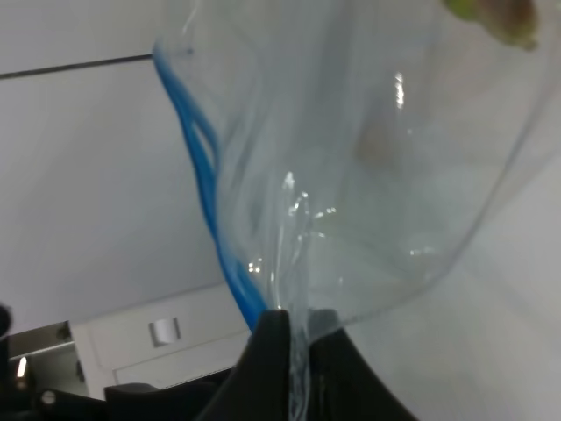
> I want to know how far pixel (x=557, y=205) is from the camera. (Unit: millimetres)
Its depth is about 240 millimetres.
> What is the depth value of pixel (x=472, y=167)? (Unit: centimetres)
Maybe 30.6 centimetres.
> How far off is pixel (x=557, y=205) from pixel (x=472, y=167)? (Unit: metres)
0.071 metres
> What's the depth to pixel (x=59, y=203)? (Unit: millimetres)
Looks like 682 millimetres.
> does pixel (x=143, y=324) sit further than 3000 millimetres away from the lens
no
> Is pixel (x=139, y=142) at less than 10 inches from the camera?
no
